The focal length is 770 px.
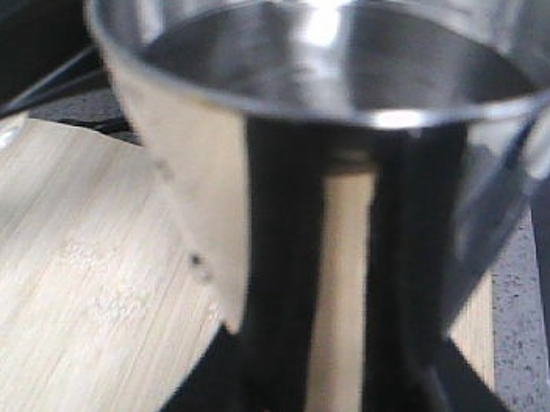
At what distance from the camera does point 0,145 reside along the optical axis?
0.806 ft

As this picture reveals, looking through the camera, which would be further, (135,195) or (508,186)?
(135,195)

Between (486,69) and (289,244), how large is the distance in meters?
0.04

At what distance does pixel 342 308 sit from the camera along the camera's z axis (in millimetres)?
71

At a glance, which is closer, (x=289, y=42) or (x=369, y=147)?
(x=369, y=147)

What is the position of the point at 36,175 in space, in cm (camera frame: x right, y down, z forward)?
(-9.6, -1.3, 32.3)

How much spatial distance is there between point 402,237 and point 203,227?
0.060 ft

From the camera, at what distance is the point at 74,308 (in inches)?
10.82

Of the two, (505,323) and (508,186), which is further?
(505,323)

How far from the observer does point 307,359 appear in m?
0.08

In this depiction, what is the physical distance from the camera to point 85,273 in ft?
0.94

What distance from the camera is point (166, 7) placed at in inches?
3.56

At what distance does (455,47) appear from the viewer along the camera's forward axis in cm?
9.7

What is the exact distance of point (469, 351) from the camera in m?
0.28

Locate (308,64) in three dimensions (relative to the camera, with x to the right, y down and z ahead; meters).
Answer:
(0.004, -0.018, 0.098)

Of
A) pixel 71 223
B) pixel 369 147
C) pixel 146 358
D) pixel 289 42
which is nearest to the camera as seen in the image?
pixel 369 147

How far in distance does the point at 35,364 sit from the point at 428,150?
226 mm

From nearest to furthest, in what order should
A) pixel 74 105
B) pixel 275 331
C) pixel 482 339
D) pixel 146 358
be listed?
1. pixel 275 331
2. pixel 146 358
3. pixel 482 339
4. pixel 74 105

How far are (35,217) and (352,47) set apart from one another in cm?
23.1

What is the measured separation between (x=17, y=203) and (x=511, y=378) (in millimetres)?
200

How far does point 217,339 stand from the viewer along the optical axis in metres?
0.10

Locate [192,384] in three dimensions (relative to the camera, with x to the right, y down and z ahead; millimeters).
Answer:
(-9, 19, 86)

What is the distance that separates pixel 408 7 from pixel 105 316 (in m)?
0.20
